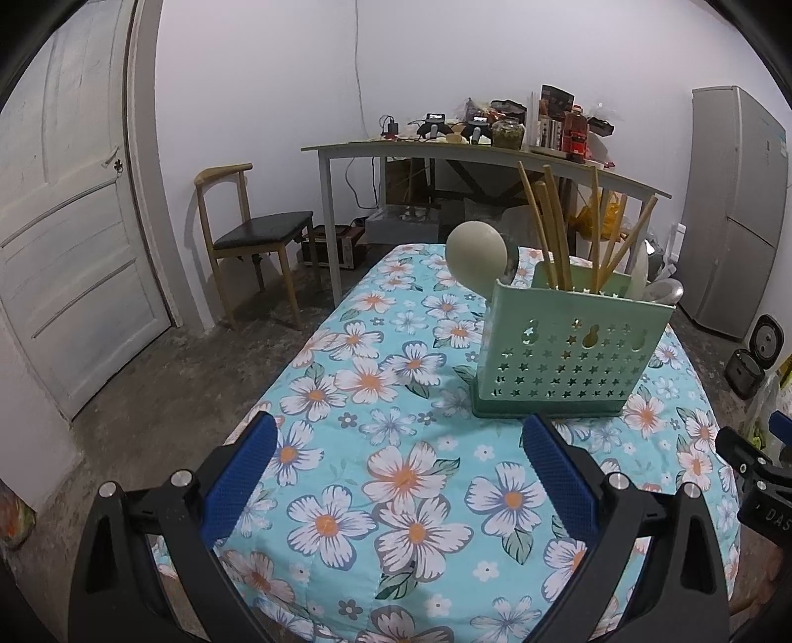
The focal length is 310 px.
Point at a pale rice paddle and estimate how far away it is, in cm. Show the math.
Location: (475, 257)
Edges: (446, 241), (505, 271)
Size in pixels = √((505 - 446)² + (271 - 241)²) = 66 px
Actual size ≈ 5.6 cm
Distance = focal length × actual size / size in pixels = 310 × 5.6 / 66 = 26.3 cm
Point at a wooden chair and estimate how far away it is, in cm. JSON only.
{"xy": [248, 233], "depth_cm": 108.8}
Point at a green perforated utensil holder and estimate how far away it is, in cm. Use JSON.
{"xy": [565, 356], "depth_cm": 23.8}
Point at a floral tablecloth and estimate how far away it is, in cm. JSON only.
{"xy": [396, 475], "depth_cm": 23.5}
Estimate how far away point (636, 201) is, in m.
1.449
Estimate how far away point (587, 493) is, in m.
0.060
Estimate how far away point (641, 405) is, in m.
0.269
